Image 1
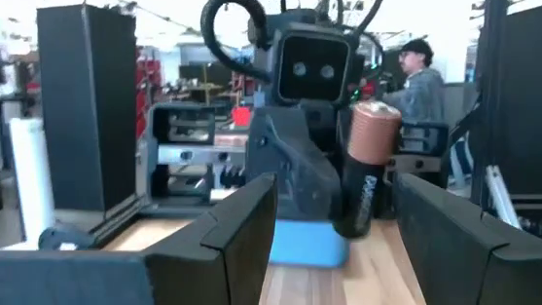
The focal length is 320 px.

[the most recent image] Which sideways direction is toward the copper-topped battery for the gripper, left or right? Right
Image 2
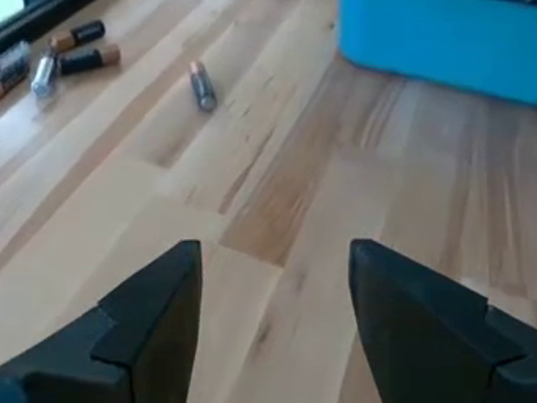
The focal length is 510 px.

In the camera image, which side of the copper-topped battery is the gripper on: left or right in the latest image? Right
